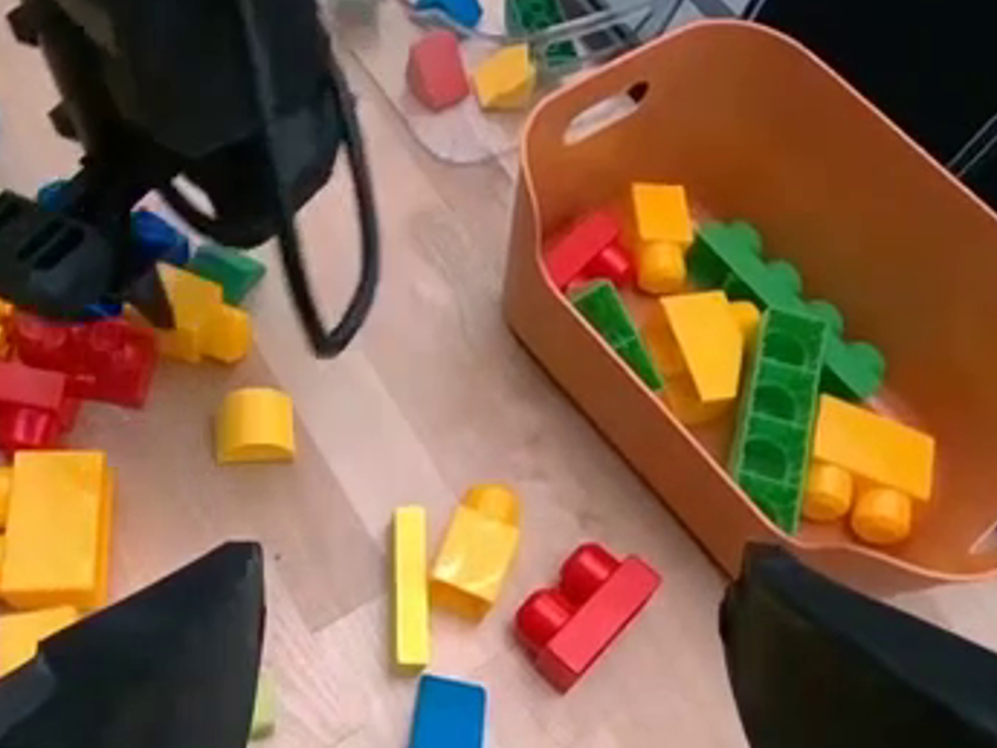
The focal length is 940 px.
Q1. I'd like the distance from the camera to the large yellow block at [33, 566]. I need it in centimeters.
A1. About 38.3 cm.

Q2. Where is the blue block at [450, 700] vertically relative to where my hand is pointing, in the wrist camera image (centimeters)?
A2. 20.0 cm down.

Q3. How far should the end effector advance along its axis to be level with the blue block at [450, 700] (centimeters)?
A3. About 23.7 cm.

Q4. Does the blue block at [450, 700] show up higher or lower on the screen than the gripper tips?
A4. Lower.

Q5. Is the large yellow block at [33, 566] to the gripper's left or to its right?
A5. Left.

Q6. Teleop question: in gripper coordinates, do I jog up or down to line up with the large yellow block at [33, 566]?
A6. Down.

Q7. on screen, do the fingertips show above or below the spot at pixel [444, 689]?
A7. Above.

